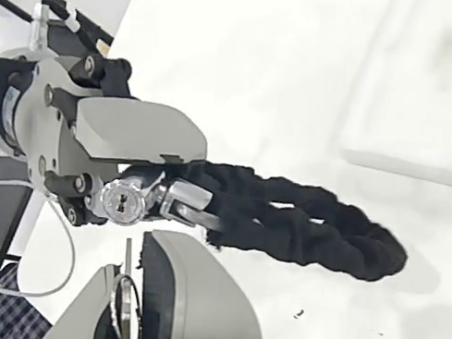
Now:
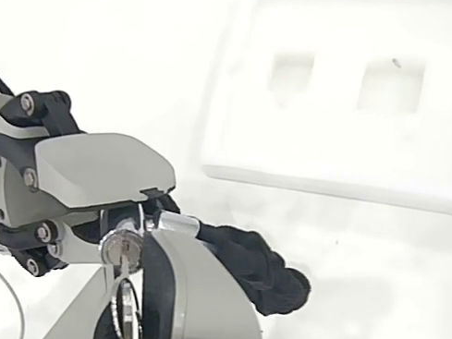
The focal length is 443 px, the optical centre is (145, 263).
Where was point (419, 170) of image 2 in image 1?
out of view
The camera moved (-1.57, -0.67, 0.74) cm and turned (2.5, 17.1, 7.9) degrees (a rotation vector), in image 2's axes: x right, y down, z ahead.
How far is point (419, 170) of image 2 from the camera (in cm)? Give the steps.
In image 1: out of view, so can't triangulate
Depth: about 37.7 cm
